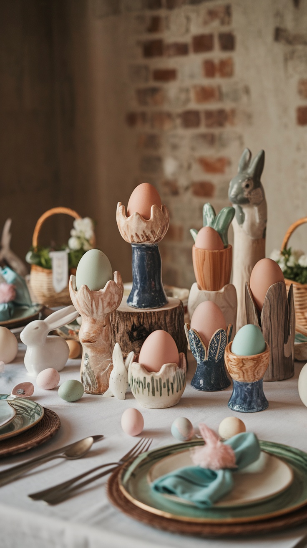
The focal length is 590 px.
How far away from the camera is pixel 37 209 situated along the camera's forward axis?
3.48m

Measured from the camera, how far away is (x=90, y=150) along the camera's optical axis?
11.5 ft

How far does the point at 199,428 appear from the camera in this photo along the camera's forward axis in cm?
90

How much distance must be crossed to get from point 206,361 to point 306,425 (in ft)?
0.70

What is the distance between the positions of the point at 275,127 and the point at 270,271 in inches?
76.6

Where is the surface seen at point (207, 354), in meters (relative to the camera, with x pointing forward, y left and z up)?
(1.03, -0.10, -0.14)

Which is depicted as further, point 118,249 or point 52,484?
point 118,249

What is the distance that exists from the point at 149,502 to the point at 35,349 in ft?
1.81

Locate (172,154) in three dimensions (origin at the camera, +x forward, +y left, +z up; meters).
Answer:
(3.19, -0.11, 0.65)

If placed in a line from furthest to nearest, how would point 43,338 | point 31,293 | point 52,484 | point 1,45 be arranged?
point 1,45 > point 31,293 > point 43,338 > point 52,484

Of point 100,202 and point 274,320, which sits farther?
point 100,202

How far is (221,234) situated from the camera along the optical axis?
120 centimetres

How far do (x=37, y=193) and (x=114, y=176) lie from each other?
469 millimetres

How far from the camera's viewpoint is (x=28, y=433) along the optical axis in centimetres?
88

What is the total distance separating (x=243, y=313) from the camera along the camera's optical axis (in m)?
1.27

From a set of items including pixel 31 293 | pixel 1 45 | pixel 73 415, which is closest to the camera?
pixel 73 415

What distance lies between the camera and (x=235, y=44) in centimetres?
288

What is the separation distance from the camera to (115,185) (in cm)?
342

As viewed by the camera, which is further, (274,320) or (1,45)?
(1,45)

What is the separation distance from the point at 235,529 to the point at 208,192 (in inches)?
102

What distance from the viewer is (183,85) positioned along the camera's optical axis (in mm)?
3064

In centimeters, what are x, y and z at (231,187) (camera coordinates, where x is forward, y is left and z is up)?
(126, -17, 19)

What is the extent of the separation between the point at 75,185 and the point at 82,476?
2991mm
